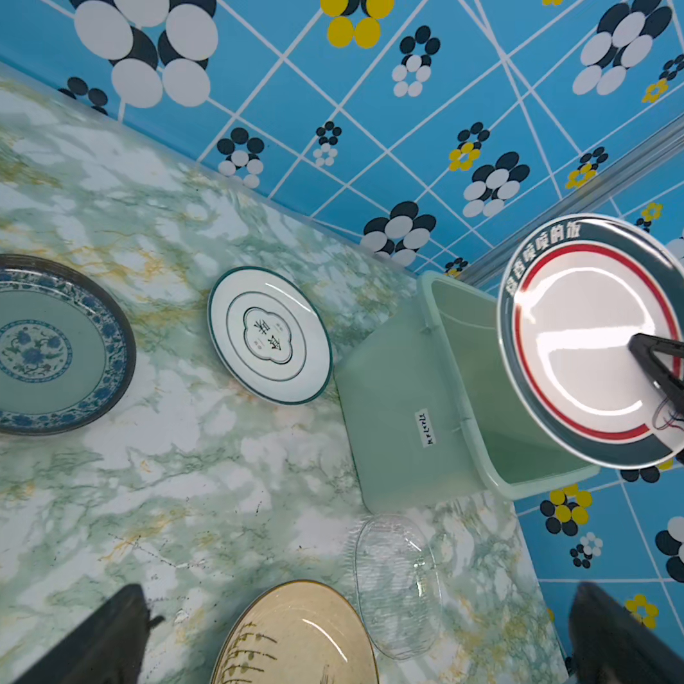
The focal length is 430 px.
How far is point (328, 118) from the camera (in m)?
0.619
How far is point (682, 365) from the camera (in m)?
0.330
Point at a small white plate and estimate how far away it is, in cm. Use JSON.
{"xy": [268, 333], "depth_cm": 54.9}
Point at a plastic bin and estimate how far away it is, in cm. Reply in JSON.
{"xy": [443, 431], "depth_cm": 45.1}
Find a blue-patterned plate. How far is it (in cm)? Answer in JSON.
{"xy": [19, 349], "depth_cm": 35.0}
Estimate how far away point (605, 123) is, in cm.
72.5
